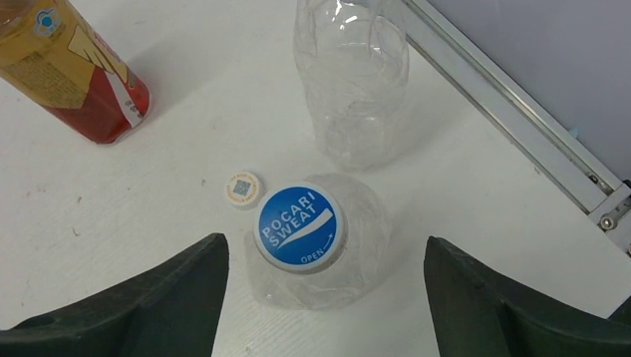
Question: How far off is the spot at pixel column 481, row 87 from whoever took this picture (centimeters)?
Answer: 38.7 cm

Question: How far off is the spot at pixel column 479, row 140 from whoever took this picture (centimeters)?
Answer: 35.8 cm

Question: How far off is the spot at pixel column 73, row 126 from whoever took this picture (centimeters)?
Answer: 34.9 cm

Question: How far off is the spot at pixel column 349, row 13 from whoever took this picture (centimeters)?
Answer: 19.7 cm

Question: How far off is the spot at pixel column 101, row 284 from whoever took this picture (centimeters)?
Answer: 34.5 cm

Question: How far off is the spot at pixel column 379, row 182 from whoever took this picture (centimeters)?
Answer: 35.4 cm

